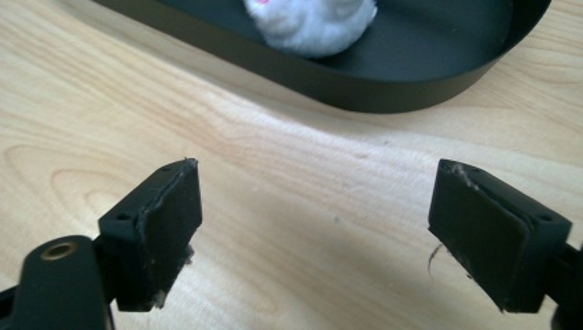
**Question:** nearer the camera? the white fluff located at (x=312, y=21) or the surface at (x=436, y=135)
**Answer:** The white fluff located at (x=312, y=21).

